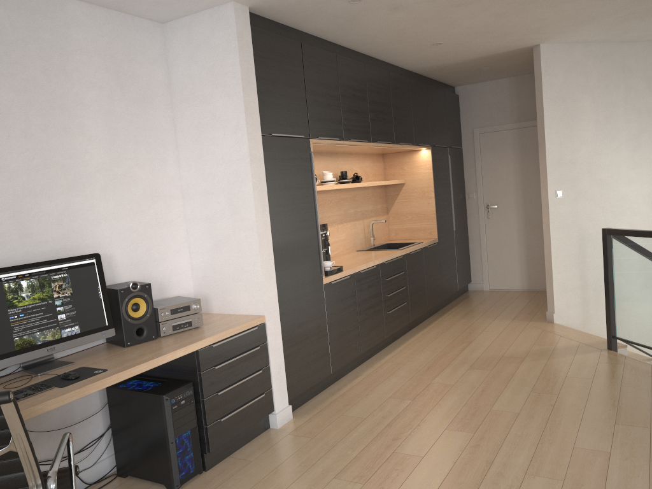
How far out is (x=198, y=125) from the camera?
12.1ft

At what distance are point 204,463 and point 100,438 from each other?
2.01 feet

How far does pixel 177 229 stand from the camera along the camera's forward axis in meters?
3.79

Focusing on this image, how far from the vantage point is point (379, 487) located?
9.32 feet

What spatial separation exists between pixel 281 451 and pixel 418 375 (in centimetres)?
150

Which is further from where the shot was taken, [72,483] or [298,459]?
[298,459]

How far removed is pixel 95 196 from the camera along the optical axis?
3249 mm

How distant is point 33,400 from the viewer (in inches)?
92.8

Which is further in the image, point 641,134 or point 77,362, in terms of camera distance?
point 641,134

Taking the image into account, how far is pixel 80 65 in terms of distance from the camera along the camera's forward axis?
3189 millimetres

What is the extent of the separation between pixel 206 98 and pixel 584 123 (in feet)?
12.5

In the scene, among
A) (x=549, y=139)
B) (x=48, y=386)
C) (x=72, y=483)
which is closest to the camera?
(x=72, y=483)

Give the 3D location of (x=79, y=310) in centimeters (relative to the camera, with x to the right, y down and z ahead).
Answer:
(-129, 34, 294)

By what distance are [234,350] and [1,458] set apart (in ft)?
5.32

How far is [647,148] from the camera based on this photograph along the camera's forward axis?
5.73 meters

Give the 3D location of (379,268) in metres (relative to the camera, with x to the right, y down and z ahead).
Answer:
(0.49, 0.22, 5.12)

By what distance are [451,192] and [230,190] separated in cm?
398

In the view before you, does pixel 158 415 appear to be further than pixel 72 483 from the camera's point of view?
Yes

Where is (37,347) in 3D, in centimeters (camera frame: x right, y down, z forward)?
(-140, 50, 275)

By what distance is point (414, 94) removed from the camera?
5984 mm

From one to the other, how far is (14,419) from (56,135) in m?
1.79

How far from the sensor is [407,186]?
6.58 m

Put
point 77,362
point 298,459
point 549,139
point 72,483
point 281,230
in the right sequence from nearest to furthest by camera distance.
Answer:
point 72,483 → point 77,362 → point 298,459 → point 281,230 → point 549,139
